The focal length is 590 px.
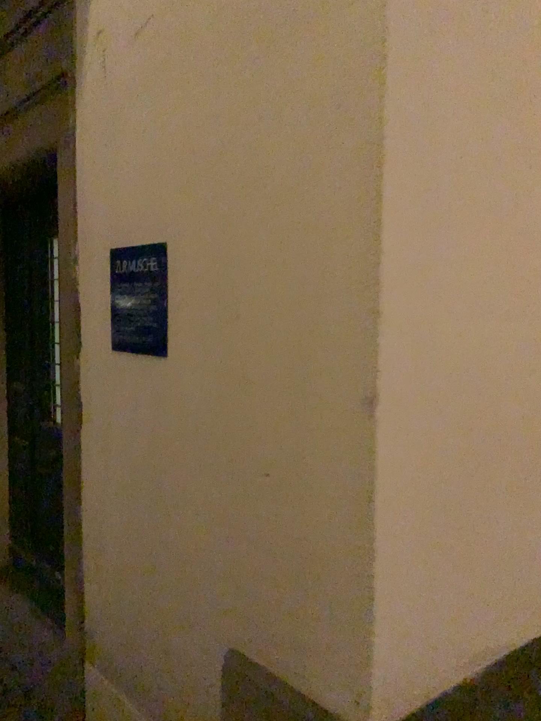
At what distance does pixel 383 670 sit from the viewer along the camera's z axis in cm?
107

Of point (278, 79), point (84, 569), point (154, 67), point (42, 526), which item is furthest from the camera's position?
point (42, 526)

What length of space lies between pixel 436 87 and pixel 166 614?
1359 millimetres

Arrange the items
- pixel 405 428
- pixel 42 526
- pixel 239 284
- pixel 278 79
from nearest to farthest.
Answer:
1. pixel 405 428
2. pixel 278 79
3. pixel 239 284
4. pixel 42 526

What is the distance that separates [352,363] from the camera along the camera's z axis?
1.03 metres

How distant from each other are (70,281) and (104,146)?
45 cm

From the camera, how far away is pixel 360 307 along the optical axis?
1.02 meters

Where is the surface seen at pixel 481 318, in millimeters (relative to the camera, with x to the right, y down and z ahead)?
(420, -68, 1174)

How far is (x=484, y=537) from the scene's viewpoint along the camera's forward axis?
1.24 meters

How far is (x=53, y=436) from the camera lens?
2.98 metres

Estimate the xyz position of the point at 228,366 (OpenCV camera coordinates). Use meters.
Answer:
(-0.09, 0.03, 1.29)

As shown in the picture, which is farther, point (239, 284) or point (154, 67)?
point (154, 67)

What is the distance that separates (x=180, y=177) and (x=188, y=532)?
845 millimetres

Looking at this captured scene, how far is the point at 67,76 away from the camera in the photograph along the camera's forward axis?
186 cm

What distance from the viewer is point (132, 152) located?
5.08 ft

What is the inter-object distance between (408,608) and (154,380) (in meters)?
0.79

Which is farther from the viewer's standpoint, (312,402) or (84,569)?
(84,569)

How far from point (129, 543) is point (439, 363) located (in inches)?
40.5

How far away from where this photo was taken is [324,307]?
3.54ft

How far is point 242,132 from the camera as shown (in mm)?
1219

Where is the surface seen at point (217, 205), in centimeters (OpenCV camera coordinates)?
(-11, -32, 130)

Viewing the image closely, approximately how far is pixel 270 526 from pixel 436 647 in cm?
40

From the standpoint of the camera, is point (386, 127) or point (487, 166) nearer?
point (386, 127)
